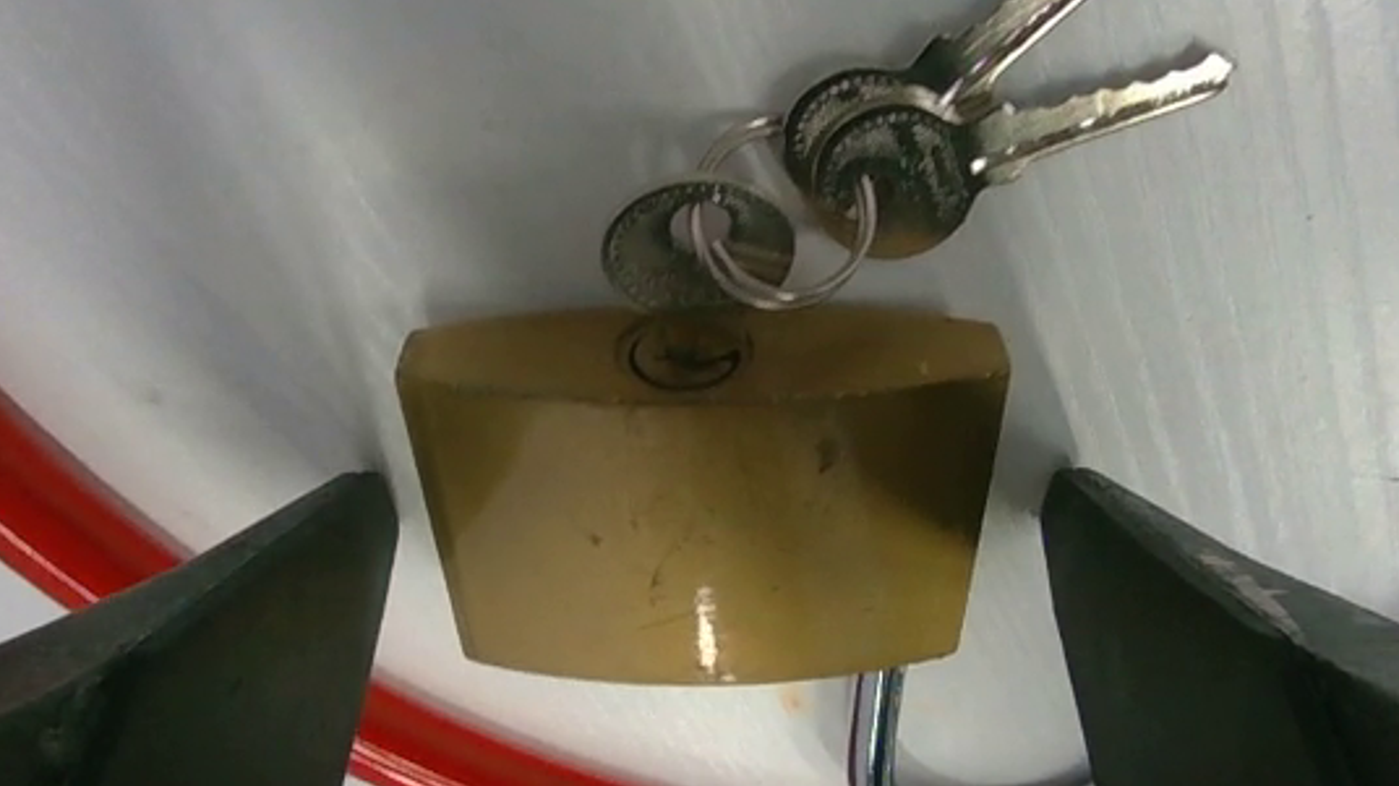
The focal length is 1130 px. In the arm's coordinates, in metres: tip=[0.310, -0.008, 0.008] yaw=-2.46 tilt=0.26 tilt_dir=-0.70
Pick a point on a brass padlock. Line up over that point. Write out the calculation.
Brass padlock: at (703, 471)
Going straight down, the gripper lands at: (718, 487)
Gap right in the image ~ 0.000 m
Gap up in the image ~ 0.018 m
Image right, in the arm's axes = (cos(yaw), sin(yaw)) = (cos(-2.46), sin(-2.46)) = (-0.777, -0.630)
Image up, in the arm's axes = (-sin(yaw), cos(yaw)) = (0.630, -0.777)
Move = gap right * image right + gap up * image up = 0.000 * (-0.777, -0.630) + 0.018 * (0.630, -0.777) = (0.011, -0.014) m
Goal = tip + move = (0.310, -0.008) + (0.011, -0.014) = (0.321, -0.022) m
Distance to move = sqrt(0.011**2 + (-0.014)**2) = 0.018 m
Already lined up (within 0.02 m)? 0.018 < 0.02, so yes
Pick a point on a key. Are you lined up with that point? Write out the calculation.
Key: at (933, 160)
Going straight down, the gripper lands at: (718, 487)
Gap right in the image ~ 0.023 m
Gap up in the image ~ 0.049 m
Image right, in the arm's axes = (cos(yaw), sin(yaw)) = (cos(-2.46), sin(-2.46)) = (-0.777, -0.630)
Image up, in the arm's axes = (-sin(yaw), cos(yaw)) = (0.630, -0.777)
Move = gap right * image right + gap up * image up = 0.023 * (-0.777, -0.630) + 0.049 * (0.630, -0.777) = (0.013, -0.053) m
Goal = tip + move = (0.310, -0.008) + (0.013, -0.053) = (0.323, -0.061) m
Distance to move = sqrt(0.013**2 + (-0.053)**2) = 0.055 m
Lined up (within 0.02 m)? 0.055 >= 0.02, so no
